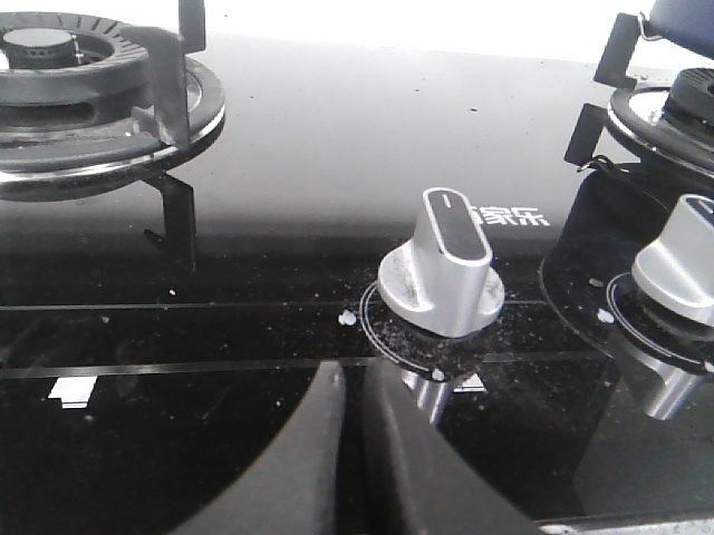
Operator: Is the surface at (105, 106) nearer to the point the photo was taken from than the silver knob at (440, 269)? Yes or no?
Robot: No.
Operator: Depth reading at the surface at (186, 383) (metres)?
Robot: 0.162 m.
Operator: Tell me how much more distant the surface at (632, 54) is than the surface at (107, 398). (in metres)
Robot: 0.239 m.
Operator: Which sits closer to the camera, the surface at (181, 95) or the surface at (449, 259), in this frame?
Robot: The surface at (449, 259).
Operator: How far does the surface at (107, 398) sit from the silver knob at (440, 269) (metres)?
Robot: 0.102 m.
